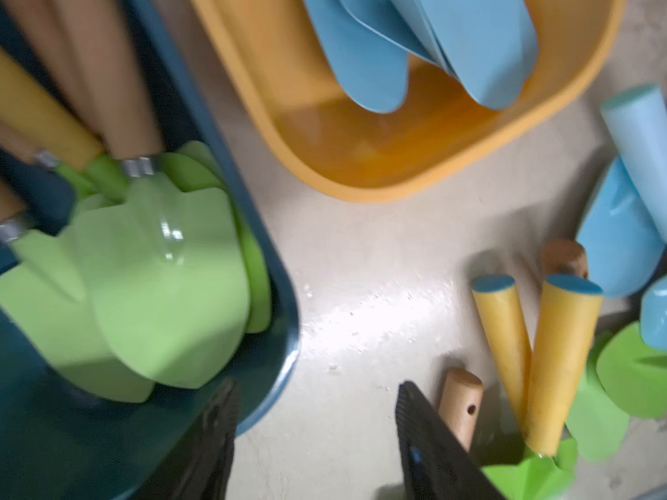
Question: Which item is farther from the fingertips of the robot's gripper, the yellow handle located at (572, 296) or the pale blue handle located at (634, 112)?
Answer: the pale blue handle

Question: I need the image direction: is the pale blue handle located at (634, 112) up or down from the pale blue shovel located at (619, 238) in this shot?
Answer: up

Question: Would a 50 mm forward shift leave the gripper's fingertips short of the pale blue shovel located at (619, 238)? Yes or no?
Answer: yes

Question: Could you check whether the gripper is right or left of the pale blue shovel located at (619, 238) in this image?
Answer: left

